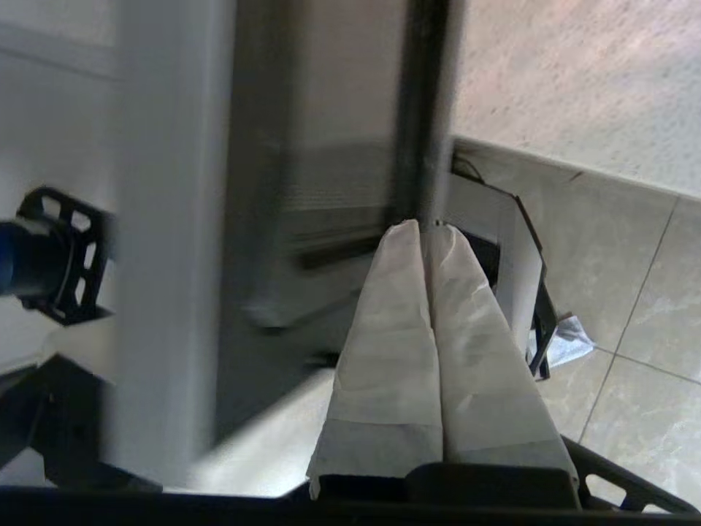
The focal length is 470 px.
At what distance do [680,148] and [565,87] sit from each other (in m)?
0.09

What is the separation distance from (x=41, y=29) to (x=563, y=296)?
39.80 inches

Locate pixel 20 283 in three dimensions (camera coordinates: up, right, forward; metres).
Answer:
(-0.022, -0.358, 0.526)

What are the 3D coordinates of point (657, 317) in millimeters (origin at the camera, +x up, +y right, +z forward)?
(-116, 650, 958)

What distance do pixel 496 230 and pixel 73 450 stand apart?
2.561ft

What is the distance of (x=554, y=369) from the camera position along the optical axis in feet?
3.49

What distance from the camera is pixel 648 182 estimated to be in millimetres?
308

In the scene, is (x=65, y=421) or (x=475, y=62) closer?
(x=65, y=421)

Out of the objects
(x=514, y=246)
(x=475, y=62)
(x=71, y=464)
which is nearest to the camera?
(x=71, y=464)

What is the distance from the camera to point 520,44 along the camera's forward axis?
32.5cm

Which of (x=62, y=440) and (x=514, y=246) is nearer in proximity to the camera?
(x=62, y=440)

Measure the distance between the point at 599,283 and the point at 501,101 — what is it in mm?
807

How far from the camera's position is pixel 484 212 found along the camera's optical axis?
0.90m

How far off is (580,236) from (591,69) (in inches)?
30.35

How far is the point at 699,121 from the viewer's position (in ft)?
0.96

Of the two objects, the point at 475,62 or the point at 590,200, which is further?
the point at 590,200

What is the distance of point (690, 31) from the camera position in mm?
288

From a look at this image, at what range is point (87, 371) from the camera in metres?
0.27

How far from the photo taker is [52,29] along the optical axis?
499mm

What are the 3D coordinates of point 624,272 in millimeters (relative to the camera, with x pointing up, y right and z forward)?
(-20, 586, 972)

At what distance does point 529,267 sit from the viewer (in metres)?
0.87

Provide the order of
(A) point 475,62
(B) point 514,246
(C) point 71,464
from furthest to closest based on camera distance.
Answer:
(B) point 514,246 > (A) point 475,62 > (C) point 71,464

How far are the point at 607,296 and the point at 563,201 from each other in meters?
0.23
